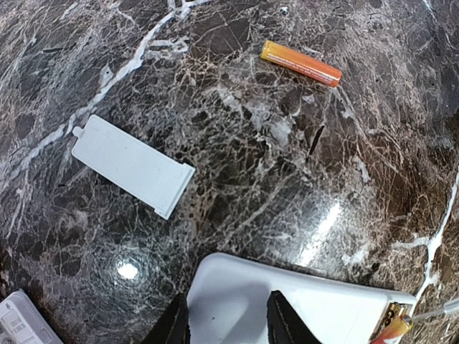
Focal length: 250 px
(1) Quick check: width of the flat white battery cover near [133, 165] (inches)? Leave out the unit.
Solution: 0.9
